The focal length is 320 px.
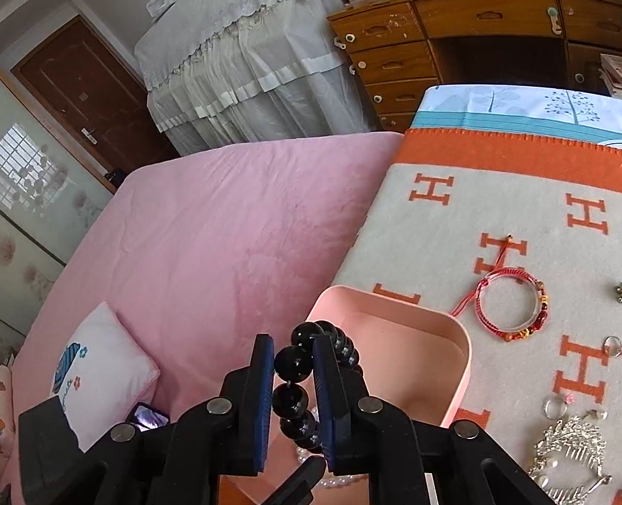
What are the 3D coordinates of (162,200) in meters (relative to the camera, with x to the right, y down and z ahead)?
(-0.547, -0.197, 1.060)

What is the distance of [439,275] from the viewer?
26.1 cm

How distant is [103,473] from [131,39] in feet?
10.85

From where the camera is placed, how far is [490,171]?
297mm

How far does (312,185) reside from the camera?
65.5 cm

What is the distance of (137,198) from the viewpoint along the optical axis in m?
1.27

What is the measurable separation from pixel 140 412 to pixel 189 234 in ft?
1.58

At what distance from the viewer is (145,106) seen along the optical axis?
2666 mm

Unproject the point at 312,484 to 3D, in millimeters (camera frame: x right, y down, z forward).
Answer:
(3, 131, 143)

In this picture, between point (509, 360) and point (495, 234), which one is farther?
point (495, 234)

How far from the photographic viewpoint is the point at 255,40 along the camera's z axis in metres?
1.11

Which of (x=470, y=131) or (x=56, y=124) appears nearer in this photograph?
(x=470, y=131)

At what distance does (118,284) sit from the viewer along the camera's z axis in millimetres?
869

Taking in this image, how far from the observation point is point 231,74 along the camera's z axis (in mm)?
1316

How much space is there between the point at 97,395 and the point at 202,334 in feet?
0.80

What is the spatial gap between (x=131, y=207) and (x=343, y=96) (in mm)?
1073

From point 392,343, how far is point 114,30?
3432 millimetres

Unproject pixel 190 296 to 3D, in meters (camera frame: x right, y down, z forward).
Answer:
(-0.258, 0.093, 0.634)

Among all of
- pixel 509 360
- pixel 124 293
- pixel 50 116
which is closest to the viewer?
pixel 509 360

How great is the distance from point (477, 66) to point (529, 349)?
1153mm

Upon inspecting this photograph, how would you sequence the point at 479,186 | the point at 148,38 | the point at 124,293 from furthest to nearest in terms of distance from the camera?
the point at 148,38 → the point at 124,293 → the point at 479,186

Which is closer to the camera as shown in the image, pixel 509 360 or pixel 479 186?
pixel 509 360

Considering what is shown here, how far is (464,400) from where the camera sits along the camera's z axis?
0.621 feet
